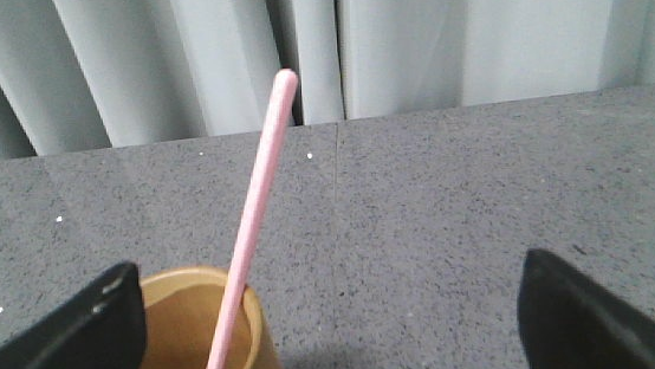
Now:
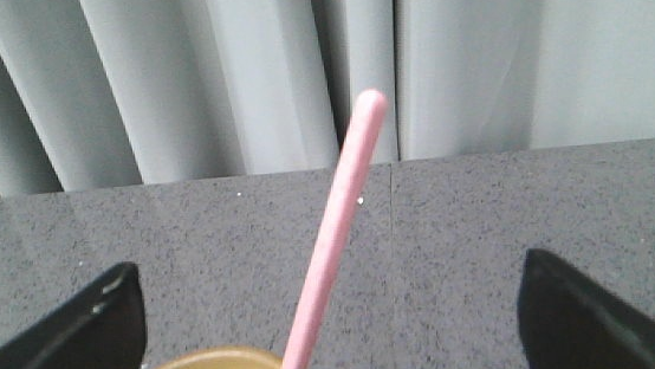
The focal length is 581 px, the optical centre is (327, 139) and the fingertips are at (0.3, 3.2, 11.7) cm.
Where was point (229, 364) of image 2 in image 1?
[190, 279]
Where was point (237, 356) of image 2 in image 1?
[196, 273]
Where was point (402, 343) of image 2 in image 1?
[341, 271]
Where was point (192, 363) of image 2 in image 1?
[159, 280]
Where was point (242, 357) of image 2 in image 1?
[200, 273]
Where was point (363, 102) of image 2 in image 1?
[279, 78]
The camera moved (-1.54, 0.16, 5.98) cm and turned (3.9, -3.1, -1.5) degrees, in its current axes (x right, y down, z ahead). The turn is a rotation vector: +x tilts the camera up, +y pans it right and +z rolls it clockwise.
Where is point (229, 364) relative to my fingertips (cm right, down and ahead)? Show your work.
Same point in image 1: (190, 279)
Lens distortion: small
Corrected for the turn = (190, 279) rotated by (-3.9, 3.1, 1.5) degrees = (216, 316)
Parallax in y = 316 - 364 = -48 px
Pixels from centre = 316 - 139 = 177 px
Depth = (focal length * move down - pixels from centre * move ahead) / parallax = (581 * 0.16 - 177 * 5.98) / (-48) = (92.96 - 1058.46) / (-48) = -965.5 / (-48) = 20.1 cm
Right of the camera = (x - centre x) * depth / focal length = (229 - 327) * 20.1 / 581 = -3.4 cm
Down from the camera = (y - centre y) * depth / focal length = (364 - 139) * 20.1 / 581 = 7.8 cm
Offset = (right, down, depth) - fingertips = (-3.4, 7.8, 20.1) - (0.3, 3.2, 11.7) = (-3.7, 4.6, 8.4) cm
Would the fingertips close on that exact spot? no
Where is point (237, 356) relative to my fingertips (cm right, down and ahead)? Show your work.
Same point in image 1: (196, 273)
Lens distortion: small
Corrected for the turn = (196, 273) rotated by (-3.9, 3.1, 1.5) degrees = (223, 311)
Parallax in y = 311 - 356 = -45 px
Pixels from centre = 311 - 139 = 172 px
Depth = (focal length * move down - pixels from centre * move ahead) / parallax = (581 * 0.16 - 172 * 5.98) / (-45) = (92.96 - 1028.56) / (-45) = -935.6 / (-45) = 20.8 cm
Right of the camera = (x - centre x) * depth / focal length = (237 - 327) * 20.8 / 581 = -3.2 cm
Down from the camera = (y - centre y) * depth / focal length = (356 - 139) * 20.8 / 581 = 7.8 cm
Offset = (right, down, depth) - fingertips = (-3.2, 7.8, 20.8) - (0.3, 3.2, 11.7) = (-3.5, 4.6, 9.1) cm
Would the fingertips close on that exact spot? no
